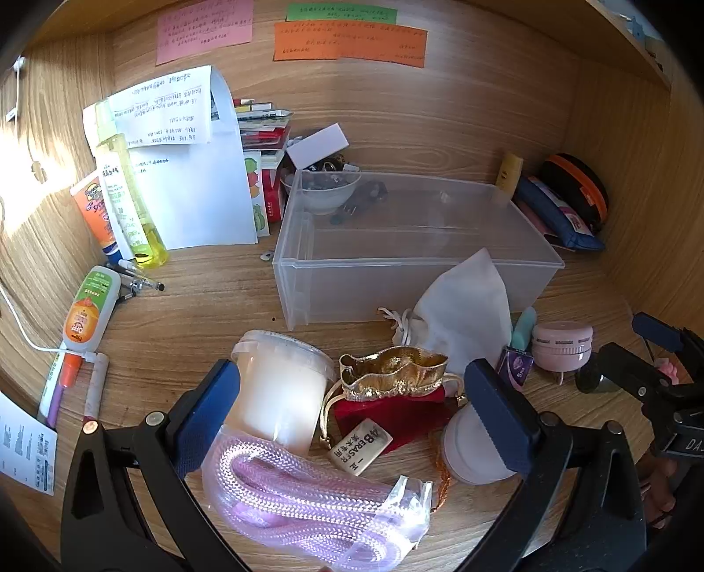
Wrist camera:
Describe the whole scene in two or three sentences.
A wooden desk nook is cluttered with small items around a large clear plastic bin, with papers, bottles and pens on the left and zipped pouches at the back right. In front are a pale tub, a red and gold drawstring pouch, a white cloth bag and a bundle of shiny pink cord in plastic. Black gripper arms with blue pads reach in from the bottom, and coloured notes are stuck on the back wall.

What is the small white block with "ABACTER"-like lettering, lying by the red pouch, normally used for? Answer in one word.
Erasing

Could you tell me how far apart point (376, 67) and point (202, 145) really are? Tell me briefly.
Roughly 25.5 cm.

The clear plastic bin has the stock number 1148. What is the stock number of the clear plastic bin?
Stock number 1148

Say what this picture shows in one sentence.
A gripper with blue pads is held over a cluttered wooden desk with a clear plastic bin, pouches, tubs, pens and papers.

